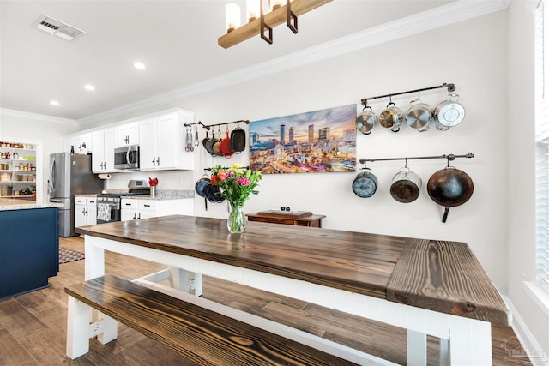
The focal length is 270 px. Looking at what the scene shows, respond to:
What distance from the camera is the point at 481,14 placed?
242 cm

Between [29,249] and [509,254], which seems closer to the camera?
[509,254]

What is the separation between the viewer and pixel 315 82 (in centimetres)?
330

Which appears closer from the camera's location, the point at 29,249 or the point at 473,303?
the point at 473,303

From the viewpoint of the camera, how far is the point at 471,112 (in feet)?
8.03

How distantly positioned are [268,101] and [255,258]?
2.97 m

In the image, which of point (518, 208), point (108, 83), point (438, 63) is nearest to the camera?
point (518, 208)

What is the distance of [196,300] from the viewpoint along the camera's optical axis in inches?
63.6

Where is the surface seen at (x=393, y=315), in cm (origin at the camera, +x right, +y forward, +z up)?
(37, 82, -41)

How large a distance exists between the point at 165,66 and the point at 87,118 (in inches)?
155

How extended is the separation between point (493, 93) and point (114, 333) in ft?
11.9

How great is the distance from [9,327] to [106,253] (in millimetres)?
2155

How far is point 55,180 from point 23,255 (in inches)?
145

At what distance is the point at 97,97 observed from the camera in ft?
16.0

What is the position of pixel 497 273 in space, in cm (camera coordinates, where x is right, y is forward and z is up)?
(197, 235, -80)

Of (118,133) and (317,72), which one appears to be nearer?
(317,72)

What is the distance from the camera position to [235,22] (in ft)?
5.73

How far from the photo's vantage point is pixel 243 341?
115 centimetres

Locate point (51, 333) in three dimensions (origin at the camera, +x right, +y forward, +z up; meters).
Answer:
(-1.61, 1.92, -1.09)

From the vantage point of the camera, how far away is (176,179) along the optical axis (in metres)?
4.75

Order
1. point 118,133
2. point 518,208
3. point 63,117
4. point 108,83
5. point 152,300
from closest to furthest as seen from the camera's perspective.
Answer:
1. point 152,300
2. point 518,208
3. point 108,83
4. point 118,133
5. point 63,117

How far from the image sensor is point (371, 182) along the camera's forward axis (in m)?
2.81

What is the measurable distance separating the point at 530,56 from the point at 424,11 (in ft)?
3.74
